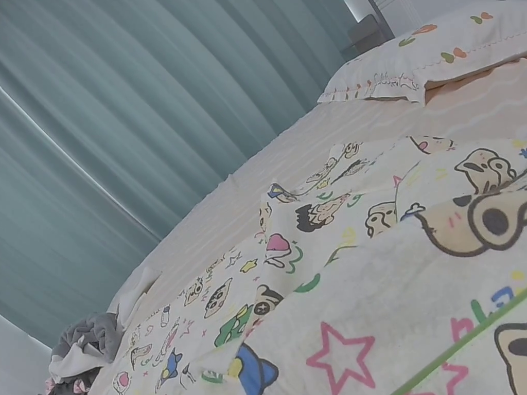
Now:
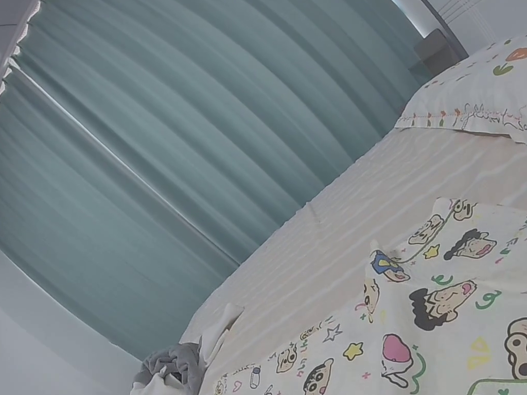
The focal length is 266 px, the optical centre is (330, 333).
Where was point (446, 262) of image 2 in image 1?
[331, 185]
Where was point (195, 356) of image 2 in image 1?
[113, 322]
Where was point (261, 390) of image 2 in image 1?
[170, 325]
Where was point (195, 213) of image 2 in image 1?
[116, 189]
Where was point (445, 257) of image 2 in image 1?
[332, 183]
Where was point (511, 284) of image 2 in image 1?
[377, 186]
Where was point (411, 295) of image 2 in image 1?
[297, 210]
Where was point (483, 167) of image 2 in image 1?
[379, 122]
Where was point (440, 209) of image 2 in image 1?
[334, 153]
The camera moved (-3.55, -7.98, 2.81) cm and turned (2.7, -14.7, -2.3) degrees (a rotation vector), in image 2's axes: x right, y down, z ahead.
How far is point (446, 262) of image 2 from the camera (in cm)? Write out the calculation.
Match in image 1: (331, 185)
Lens distortion: too large to triangulate
Depth by eye ≈ 24.2 cm
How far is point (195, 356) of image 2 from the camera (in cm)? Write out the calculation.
Match in image 1: (113, 322)
Lens distortion: too large to triangulate
Depth by eye ≈ 68.0 cm
